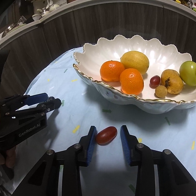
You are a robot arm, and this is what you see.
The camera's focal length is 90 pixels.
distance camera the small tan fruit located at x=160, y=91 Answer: Around 5.0 inches.
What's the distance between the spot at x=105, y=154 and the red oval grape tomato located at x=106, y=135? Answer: Around 1.0 inches.
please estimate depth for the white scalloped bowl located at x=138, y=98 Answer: Around 3.3 inches.
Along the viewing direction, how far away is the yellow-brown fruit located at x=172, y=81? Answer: Around 4.6 inches.
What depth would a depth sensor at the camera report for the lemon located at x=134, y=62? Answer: Around 5.9 inches.
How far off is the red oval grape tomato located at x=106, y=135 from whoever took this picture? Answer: Around 4.2 inches.
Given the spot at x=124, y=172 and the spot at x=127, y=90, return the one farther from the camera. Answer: The spot at x=127, y=90.
